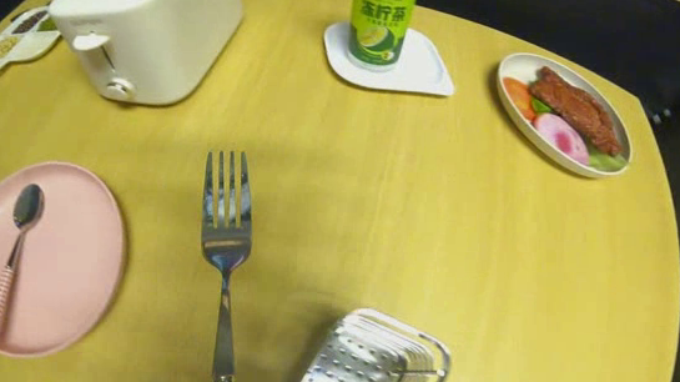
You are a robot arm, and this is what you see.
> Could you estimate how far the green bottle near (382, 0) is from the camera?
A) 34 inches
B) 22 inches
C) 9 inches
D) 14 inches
D) 14 inches
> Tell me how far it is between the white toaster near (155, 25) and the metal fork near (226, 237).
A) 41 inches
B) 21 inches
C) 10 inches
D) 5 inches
C) 10 inches
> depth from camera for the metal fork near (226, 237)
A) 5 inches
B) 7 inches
B) 7 inches
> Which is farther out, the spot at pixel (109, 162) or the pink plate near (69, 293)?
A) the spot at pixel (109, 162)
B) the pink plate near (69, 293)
A) the spot at pixel (109, 162)
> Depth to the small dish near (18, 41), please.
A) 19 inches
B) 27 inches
A) 19 inches
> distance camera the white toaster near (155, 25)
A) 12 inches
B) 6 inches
A) 12 inches
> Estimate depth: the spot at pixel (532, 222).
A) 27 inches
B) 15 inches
B) 15 inches
